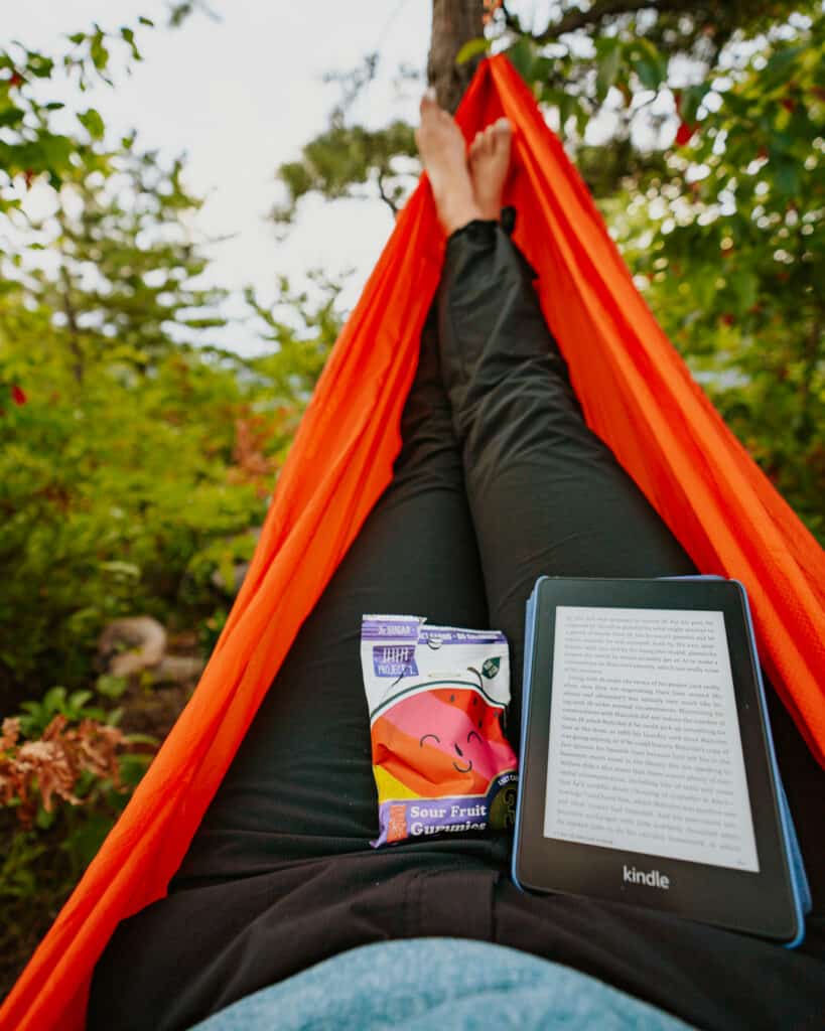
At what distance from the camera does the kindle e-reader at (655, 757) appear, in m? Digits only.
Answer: 0.291
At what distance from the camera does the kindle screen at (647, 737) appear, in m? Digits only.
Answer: 0.297
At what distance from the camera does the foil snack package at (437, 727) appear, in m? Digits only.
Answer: 0.340
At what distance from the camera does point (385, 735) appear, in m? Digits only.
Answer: 0.338
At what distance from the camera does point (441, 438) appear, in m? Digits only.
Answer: 0.498
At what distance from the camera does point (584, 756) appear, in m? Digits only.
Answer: 0.304
